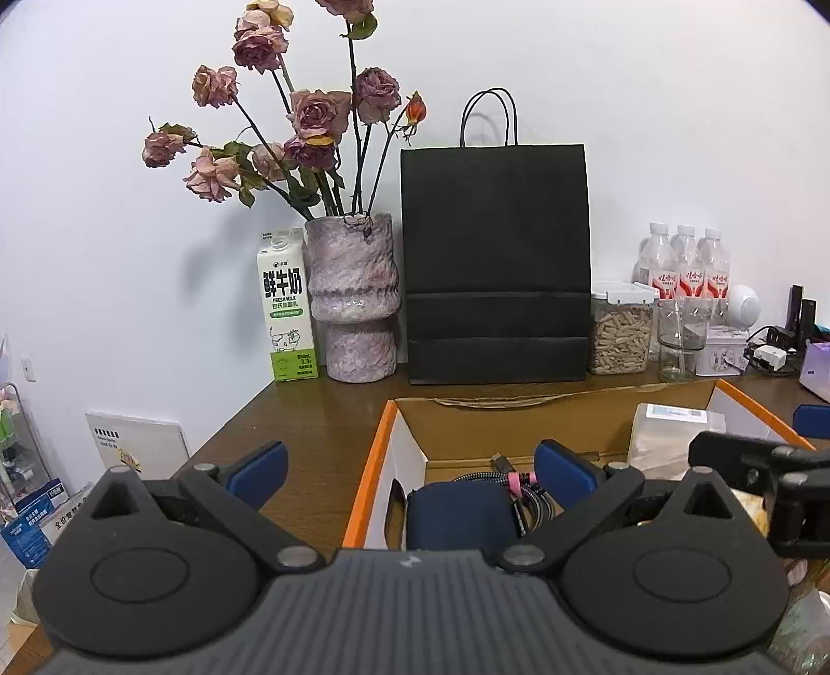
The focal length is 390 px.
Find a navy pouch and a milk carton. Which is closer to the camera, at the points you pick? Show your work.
Navy pouch: pixel (459, 517), depth ≈ 22.1 cm
Milk carton: pixel (287, 307), depth ≈ 56.8 cm
Depths: 22.1 < 56.8
Answer: navy pouch
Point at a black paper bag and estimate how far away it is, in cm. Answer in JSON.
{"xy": [496, 262], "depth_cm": 50.1}
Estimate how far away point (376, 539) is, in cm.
19.4
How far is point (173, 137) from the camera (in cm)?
41.6
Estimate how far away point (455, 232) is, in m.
0.499
